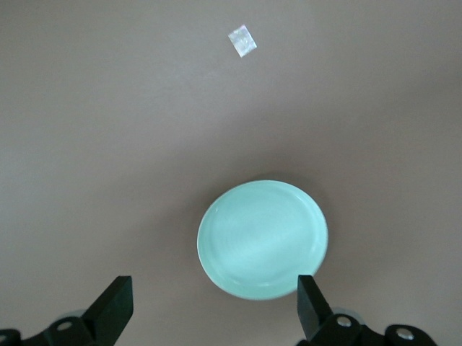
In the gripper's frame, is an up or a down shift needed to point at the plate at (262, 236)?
Down.

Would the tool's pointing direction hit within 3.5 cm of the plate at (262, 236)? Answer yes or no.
No.

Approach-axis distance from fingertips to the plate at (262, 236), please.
0.238 m.

